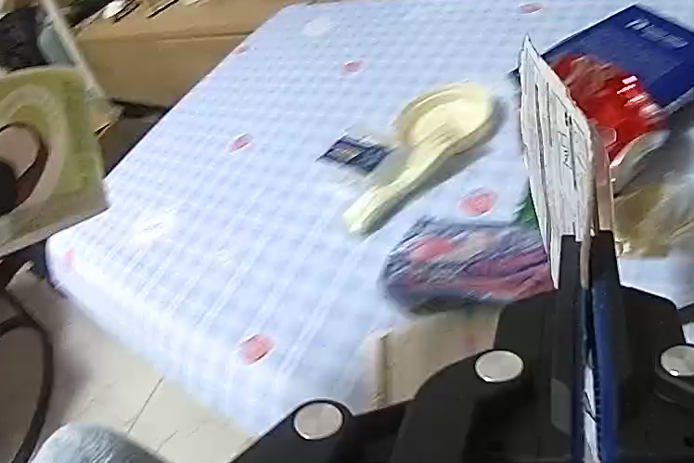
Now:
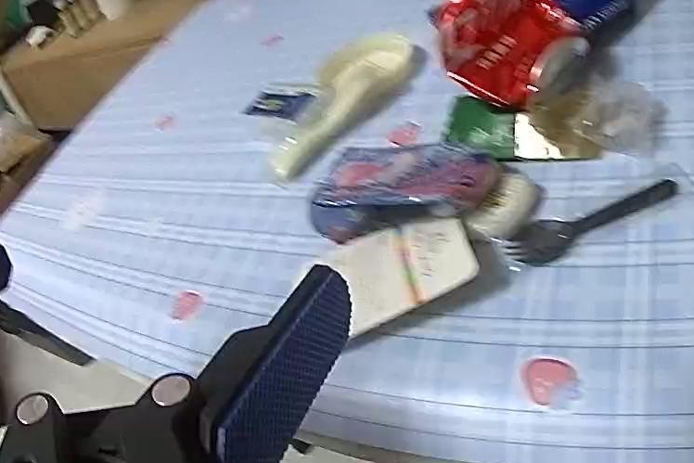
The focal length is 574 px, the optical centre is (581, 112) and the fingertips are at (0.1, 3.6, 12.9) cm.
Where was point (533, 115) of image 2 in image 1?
[607, 207]
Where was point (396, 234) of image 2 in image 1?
[464, 316]
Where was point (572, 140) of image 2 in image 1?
[643, 240]
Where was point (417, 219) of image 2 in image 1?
[486, 306]
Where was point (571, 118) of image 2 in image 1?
[644, 219]
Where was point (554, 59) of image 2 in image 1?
[632, 153]
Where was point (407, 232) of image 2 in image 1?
[475, 316]
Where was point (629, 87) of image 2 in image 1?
out of view
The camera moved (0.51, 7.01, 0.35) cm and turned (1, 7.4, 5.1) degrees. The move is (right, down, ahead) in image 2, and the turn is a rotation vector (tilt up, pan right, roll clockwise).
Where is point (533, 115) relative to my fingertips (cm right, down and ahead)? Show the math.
Match in image 1: (607, 207)
Lens distortion: small
Corrected for the turn = (607, 207) rotated by (-1, -7.4, -5.1) degrees = (542, 218)
Shift in y = 218 - 115 = 103 px
Pixels from centre = 218 - 112 = 106 px
Depth = (focal length * move down - pixels from centre * move ahead) / shift = (574 * 7.01 - 106 * 0.35) / 103 = (4023.74 - 37.1) / 103 = 3986.64 / 103 = 38.7 cm
Right of the camera = (x - centre x) * depth / focal length = (533 - 581) * 38.7 / 574 = -3.2 cm
Down from the camera = (y - centre y) * depth / focal length = (115 - 112) * 38.7 / 574 = 0.2 cm
From the fingertips = (right, down, depth) - fingertips = (-3.2, 0.2, 38.7) - (0.1, 3.6, 12.9) = (-3.3, -3.4, 25.8) cm
Between the fingers? no
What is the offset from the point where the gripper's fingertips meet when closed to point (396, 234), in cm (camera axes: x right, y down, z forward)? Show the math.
Match in image 1: (464, 316)
Lens distortion: too large to triangulate
Depth: about 31.1 cm
Right of the camera: about -10.6 cm
Down from the camera: about 7.0 cm
From the fingertips = (right, down, depth) - fingertips = (-10.6, 7.0, 31.1) - (0.1, 3.6, 12.9) = (-10.7, 3.4, 18.2) cm
Between the fingers? no
